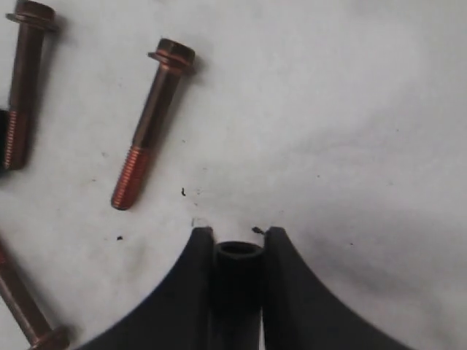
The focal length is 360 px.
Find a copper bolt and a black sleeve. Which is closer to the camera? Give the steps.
Copper bolt: at (154, 120), depth ≈ 15.2 cm
Black sleeve: at (237, 277), depth ≈ 10.1 cm
Comparison: 10.1 < 15.2
Answer: black sleeve
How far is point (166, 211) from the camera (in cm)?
16.1
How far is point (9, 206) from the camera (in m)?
0.173
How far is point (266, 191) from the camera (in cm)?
15.4
